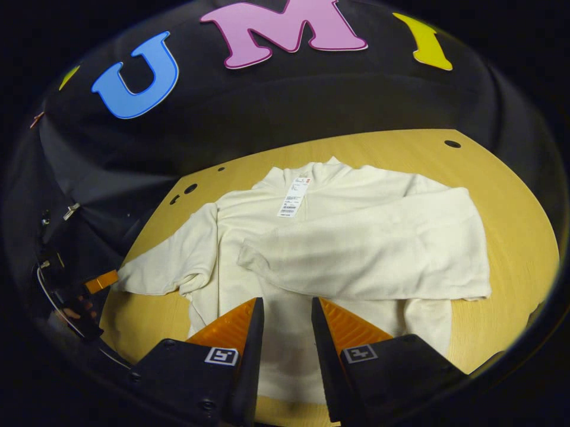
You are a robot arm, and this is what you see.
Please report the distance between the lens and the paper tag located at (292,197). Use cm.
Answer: 38.8 cm.
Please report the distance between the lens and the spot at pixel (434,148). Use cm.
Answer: 38.9 cm.
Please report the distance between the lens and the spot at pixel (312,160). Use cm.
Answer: 50.5 cm.
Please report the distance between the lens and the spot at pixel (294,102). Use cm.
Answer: 47.4 cm.
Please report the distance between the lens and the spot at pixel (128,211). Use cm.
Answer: 59.2 cm.
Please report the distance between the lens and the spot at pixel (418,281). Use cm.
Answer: 16.0 cm.
